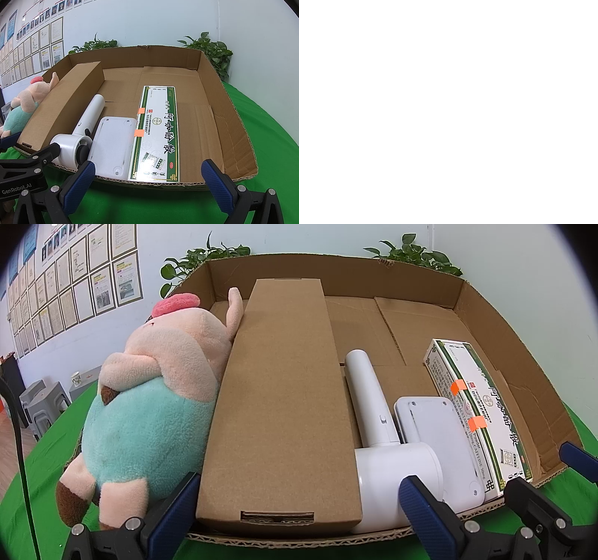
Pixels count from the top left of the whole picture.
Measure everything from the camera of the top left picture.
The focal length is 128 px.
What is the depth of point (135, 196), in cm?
15.2
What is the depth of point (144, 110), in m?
0.202
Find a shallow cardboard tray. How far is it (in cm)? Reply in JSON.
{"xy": [226, 95], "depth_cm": 18.4}
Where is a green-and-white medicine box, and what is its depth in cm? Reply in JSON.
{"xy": [158, 133], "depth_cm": 17.3}
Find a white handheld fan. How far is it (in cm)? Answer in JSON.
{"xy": [74, 143], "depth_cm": 14.4}
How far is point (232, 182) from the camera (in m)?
0.065
